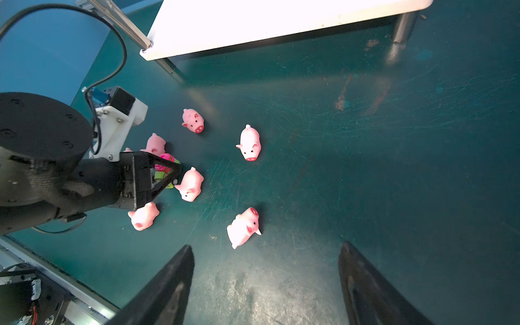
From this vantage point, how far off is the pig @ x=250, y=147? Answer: It's 26.5 cm away.
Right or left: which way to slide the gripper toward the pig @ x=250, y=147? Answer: Going by the photo, left.
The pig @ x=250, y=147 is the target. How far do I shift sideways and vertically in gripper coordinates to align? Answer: Go 1.3 cm to the left and 2.9 cm down.
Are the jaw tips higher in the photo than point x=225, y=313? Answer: Yes.
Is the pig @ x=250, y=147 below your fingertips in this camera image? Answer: No.
